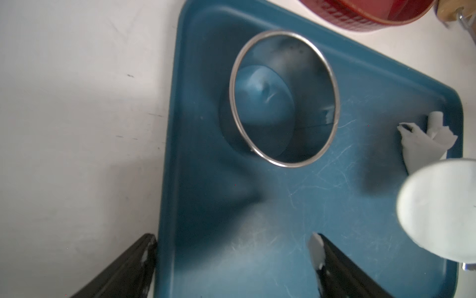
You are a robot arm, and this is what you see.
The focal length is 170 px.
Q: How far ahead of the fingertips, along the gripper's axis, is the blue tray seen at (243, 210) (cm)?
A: 2.6
